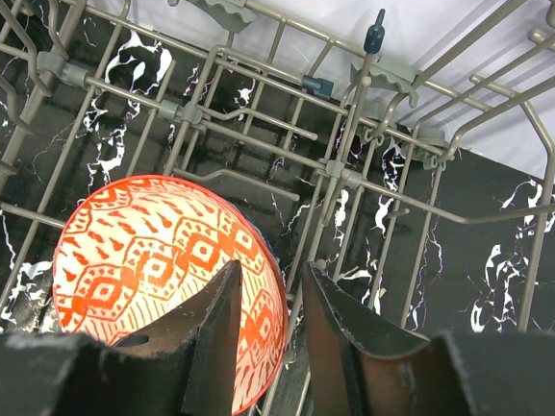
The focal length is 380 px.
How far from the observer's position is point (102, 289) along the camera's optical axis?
0.586 feet

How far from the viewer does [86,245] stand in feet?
0.579

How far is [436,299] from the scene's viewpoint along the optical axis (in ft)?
0.970

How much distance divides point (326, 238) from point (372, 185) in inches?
2.14

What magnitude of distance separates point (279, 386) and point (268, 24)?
0.789 feet

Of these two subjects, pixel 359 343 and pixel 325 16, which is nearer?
pixel 359 343

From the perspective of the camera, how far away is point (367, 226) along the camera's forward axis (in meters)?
0.293

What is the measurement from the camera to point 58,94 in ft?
0.863

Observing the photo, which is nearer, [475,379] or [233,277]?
[475,379]

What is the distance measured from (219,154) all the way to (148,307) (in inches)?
5.27

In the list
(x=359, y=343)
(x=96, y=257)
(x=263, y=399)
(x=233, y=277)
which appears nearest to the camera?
(x=359, y=343)

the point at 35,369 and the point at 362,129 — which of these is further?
the point at 362,129

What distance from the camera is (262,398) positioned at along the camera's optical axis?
0.256 meters

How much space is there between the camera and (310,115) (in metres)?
0.297

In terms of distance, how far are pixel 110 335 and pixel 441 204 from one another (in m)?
0.260

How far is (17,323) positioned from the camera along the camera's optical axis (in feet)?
0.774

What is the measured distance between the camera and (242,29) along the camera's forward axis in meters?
0.228

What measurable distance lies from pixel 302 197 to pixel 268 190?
27 mm

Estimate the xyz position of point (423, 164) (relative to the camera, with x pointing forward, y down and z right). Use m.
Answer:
(0.284, -0.032, 0.109)

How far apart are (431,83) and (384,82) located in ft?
0.094

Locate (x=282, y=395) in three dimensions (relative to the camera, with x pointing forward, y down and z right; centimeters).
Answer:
(26.0, 13.2, 0.3)

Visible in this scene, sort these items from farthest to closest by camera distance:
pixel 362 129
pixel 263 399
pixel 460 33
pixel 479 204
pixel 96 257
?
1. pixel 479 204
2. pixel 362 129
3. pixel 263 399
4. pixel 460 33
5. pixel 96 257

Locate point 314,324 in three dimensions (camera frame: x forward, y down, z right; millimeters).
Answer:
(105, 33, 10)
